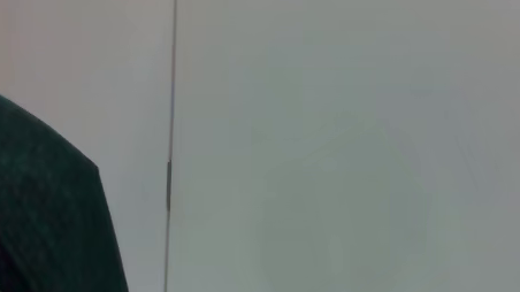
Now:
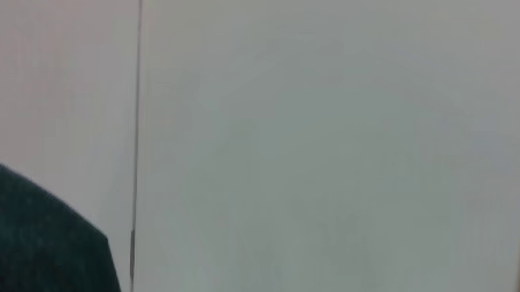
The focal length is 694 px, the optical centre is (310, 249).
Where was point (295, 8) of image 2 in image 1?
out of view
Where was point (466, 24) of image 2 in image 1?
out of view
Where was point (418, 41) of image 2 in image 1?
out of view
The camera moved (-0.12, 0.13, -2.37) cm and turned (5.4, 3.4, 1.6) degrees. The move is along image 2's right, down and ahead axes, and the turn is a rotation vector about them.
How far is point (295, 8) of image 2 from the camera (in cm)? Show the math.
Same point in image 1: out of view, so can't triangulate
Depth ≈ 45.7 cm
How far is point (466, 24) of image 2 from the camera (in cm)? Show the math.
Same point in image 1: out of view, so can't triangulate
Depth ≈ 36.8 cm
